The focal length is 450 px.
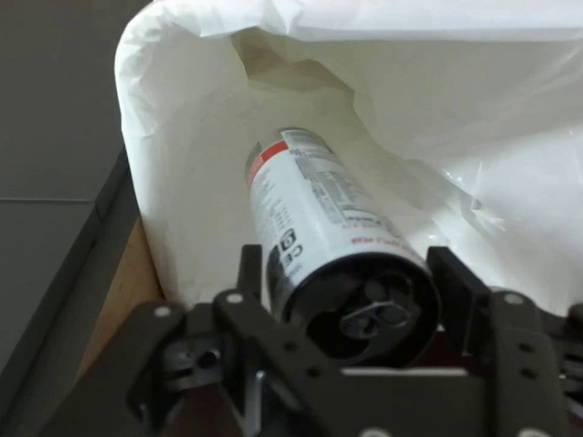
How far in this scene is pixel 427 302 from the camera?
0.150 metres

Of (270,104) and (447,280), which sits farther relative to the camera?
(270,104)

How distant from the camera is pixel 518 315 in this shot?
117 mm

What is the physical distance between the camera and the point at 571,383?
121 millimetres

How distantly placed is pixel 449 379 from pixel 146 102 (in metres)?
0.225

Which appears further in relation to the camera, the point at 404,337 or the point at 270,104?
the point at 270,104

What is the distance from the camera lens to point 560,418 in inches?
2.97

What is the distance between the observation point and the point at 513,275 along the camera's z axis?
415 mm

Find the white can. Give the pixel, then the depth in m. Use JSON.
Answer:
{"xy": [317, 206], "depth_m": 0.167}

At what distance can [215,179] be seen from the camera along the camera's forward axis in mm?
397

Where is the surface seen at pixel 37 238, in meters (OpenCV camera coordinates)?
(-0.145, 0.012, 0.245)

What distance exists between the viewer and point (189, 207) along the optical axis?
0.356 m

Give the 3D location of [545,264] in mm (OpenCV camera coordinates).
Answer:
(208, 38, 383)

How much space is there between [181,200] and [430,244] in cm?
24.0

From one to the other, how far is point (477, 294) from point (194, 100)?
24.3 cm

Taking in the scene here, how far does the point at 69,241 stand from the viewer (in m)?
0.246

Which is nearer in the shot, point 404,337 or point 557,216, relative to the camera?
point 404,337

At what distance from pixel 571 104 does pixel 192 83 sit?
247 millimetres

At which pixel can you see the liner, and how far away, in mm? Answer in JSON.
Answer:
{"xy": [184, 212], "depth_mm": 346}
